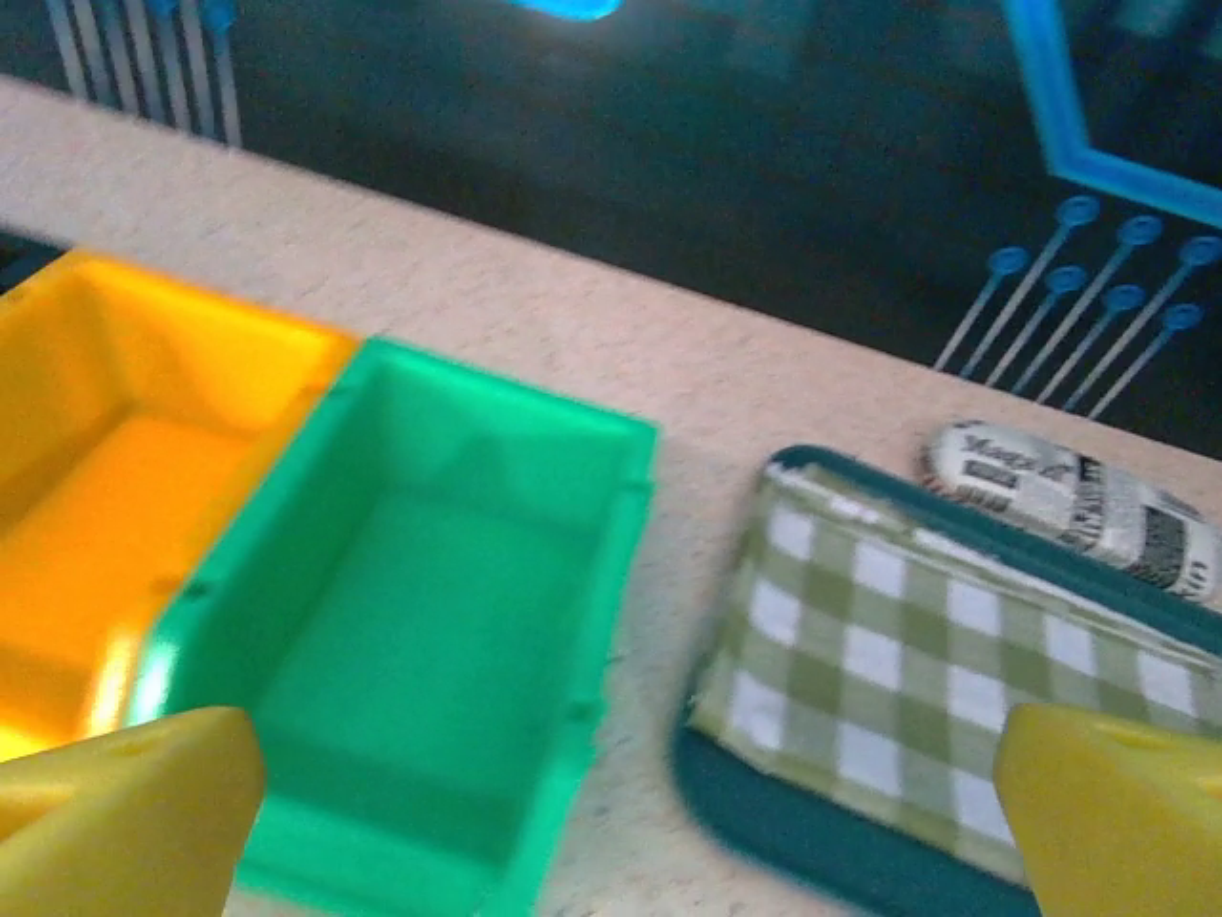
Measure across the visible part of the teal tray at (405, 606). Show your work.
True size ≈ 12.1 cm
Edges: (195, 575), (603, 704)
Size in the image = √((603 − 195)² + (704 − 575)²) = 428 px
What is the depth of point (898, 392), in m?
0.48
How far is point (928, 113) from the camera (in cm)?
40.3
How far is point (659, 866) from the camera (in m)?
0.26
